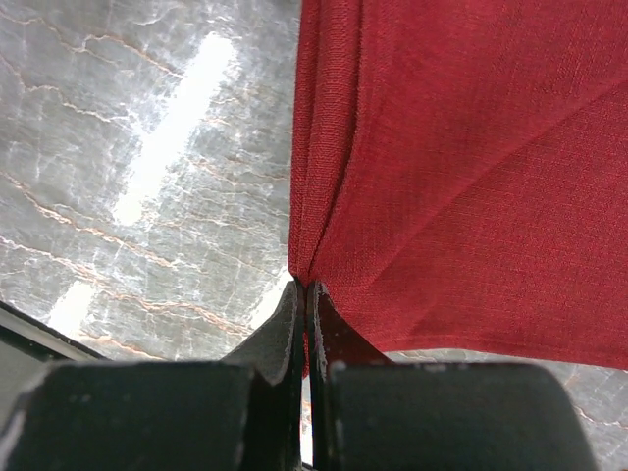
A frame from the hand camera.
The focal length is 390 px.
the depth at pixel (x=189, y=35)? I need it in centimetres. 17.2 cm
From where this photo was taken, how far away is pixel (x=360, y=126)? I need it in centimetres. 17.1 cm
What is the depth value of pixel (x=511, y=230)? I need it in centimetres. 19.8 cm
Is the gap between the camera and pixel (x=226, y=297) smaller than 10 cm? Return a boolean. false
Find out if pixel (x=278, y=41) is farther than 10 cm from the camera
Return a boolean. true
